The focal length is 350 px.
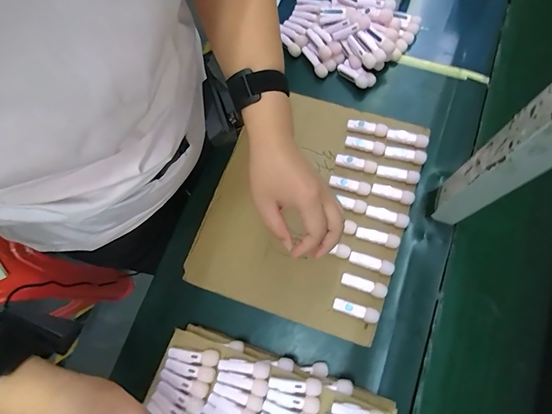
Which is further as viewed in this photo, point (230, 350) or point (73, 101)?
point (230, 350)

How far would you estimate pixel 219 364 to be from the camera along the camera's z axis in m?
0.449

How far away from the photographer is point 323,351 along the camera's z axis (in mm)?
489

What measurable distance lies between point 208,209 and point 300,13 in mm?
391

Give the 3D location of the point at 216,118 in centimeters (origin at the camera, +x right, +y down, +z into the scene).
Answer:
(-6.4, -9.6, 39.0)

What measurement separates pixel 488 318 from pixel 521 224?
0.474 feet

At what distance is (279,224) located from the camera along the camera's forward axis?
1.181 feet

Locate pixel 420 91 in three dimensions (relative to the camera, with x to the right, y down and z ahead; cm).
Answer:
(24.6, -19.6, 57.5)

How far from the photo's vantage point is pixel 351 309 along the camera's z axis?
18.88 inches

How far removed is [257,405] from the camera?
16.81 inches

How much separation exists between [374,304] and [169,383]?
0.284 metres

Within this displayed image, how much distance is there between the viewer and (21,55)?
201 mm

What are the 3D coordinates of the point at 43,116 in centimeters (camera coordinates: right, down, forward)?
(-14.1, -5.5, 23.1)

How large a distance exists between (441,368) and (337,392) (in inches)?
6.15

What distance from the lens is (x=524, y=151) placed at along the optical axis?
0.277 meters

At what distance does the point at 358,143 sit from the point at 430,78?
0.177m

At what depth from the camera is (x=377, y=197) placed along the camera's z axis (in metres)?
0.524

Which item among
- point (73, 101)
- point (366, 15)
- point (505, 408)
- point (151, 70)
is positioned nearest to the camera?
point (73, 101)

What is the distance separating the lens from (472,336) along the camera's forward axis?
467 mm

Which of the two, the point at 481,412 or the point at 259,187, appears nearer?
the point at 259,187

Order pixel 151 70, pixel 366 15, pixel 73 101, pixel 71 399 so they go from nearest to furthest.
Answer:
pixel 73 101
pixel 151 70
pixel 71 399
pixel 366 15

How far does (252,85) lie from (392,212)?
28.0cm

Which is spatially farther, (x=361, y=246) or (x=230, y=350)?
(x=361, y=246)
